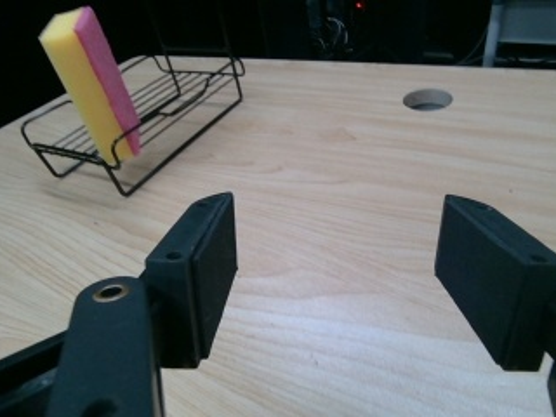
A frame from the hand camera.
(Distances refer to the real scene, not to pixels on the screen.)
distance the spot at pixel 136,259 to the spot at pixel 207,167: 4.6 inches.
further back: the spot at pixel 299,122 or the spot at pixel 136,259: The spot at pixel 299,122.
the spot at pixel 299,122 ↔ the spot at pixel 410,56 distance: 56.5 inches.
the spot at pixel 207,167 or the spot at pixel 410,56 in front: The spot at pixel 207,167.
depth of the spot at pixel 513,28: 52.8 inches.
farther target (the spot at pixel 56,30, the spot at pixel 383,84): The spot at pixel 383,84.
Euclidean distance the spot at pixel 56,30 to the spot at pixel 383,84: 12.5 inches.
